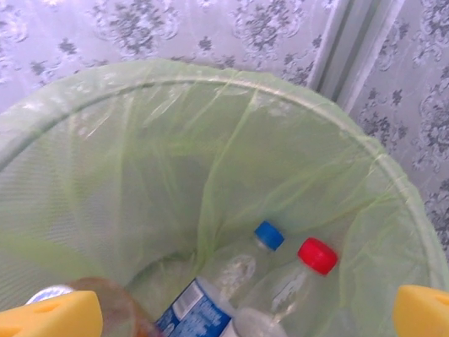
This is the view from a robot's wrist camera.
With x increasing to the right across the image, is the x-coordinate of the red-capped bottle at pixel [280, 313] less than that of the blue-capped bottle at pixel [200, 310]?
no

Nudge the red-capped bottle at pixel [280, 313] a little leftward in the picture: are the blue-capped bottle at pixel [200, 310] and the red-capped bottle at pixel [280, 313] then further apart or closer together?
closer together

